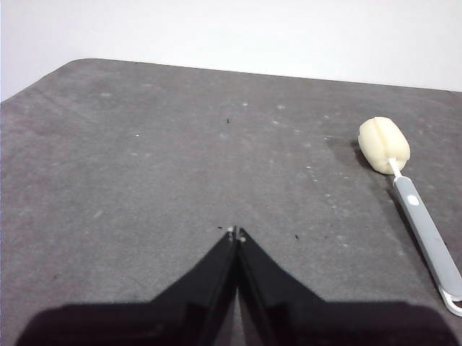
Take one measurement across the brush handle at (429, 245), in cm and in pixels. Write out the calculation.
Actual size: about 2.1 cm
Endpoints: (421, 249), (442, 240)
Size in pixels = sqrt((442 - 421)^2 + (249 - 240)^2) = 23 px
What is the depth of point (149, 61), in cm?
71.4
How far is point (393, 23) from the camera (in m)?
0.68
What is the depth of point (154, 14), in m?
0.67
